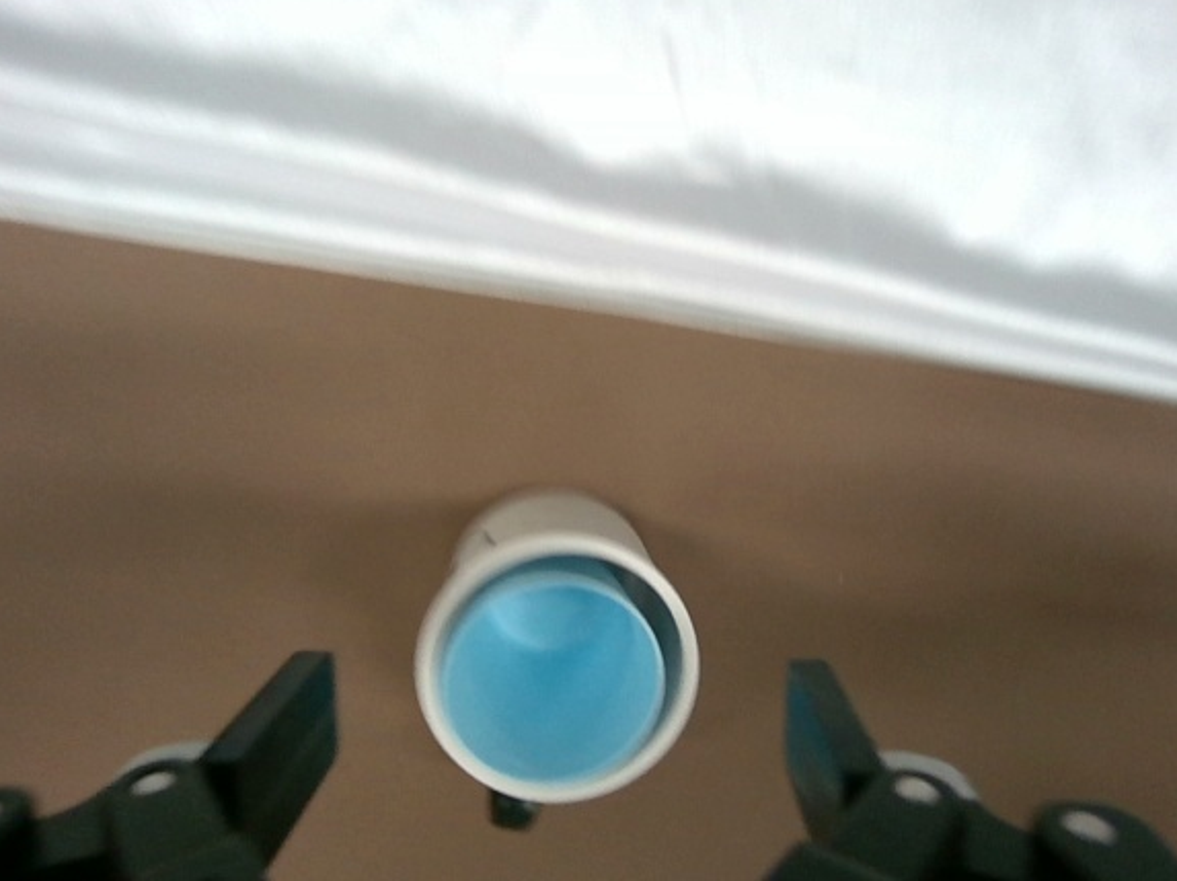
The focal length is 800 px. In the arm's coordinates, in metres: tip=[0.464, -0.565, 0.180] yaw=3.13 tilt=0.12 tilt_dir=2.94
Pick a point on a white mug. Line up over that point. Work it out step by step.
White mug: pixel (547, 514)
Where the gripper would land: (546, 549)
Error right in the image ~ 0.002 m
Error up in the image ~ 0.004 m
Image right, in the arm's axes = (cos(yaw), sin(yaw)) = (cos(3.13), sin(3.13)) = (-1.000, 0.012)
Image up, in the arm's axes = (-sin(yaw), cos(yaw)) = (-0.012, -1.000)
Move = error right * image right + error up * image up = 0.002 * (-1.000, 0.012) + 0.004 * (-0.012, -1.000) = (-0.002, -0.004) m
Goal = tip + move = (0.464, -0.565) + (-0.002, -0.004) = (0.462, -0.569) m
Length of the move = sqrt((-0.002)**2 + (-0.004)**2) = 0.004 m
Already lined up (within 0.02 m)? 0.004 < 0.02, so yes
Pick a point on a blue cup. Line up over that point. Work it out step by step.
Blue cup: pixel (551, 680)
Where the gripper would land: (546, 549)
Error right in the image ~ 0.001 m
Error up in the image ~ -0.064 m
Image right, in the arm's axes = (cos(yaw), sin(yaw)) = (cos(3.13), sin(3.13)) = (-1.000, 0.012)
Image up, in the arm's axes = (-sin(yaw), cos(yaw)) = (-0.012, -1.000)
Move = error right * image right + error up * image up = 0.001 * (-1.000, 0.012) + (-0.064) * (-0.012, -1.000) = (0.000, 0.064) m
Goal = tip + move = (0.464, -0.565) + (0.000, 0.064) = (0.464, -0.501) m
Length of the move = sqrt(0.000**2 + 0.064**2) = 0.064 m
Already lined up (within 0.02 m)? 0.064 >= 0.02, so no
